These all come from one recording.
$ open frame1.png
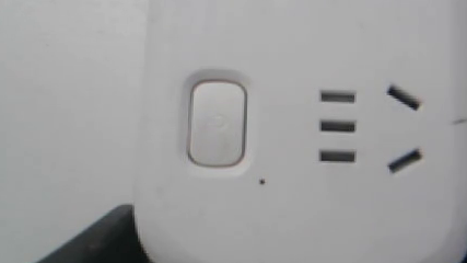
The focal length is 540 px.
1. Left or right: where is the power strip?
Right
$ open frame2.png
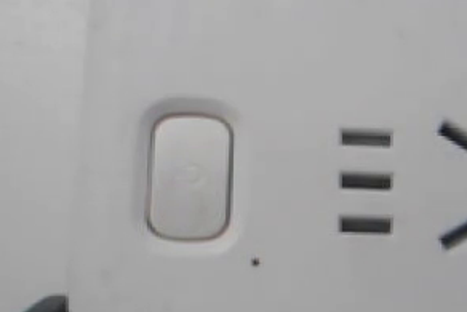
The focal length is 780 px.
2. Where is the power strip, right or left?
Right
